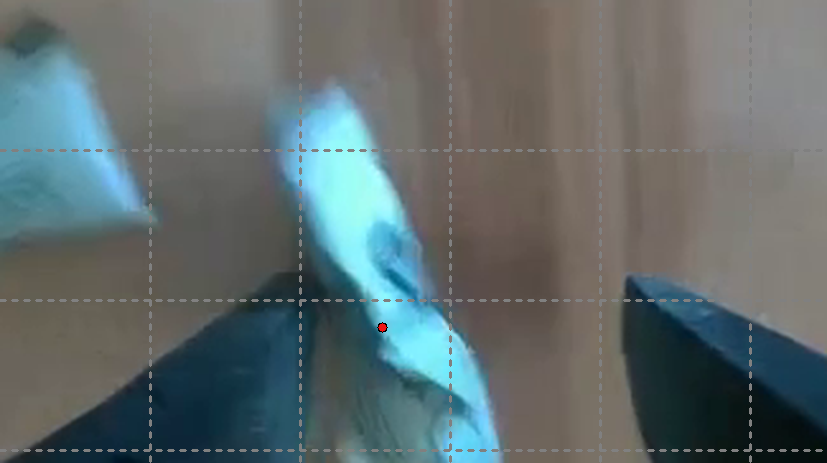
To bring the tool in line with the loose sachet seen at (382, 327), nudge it left.
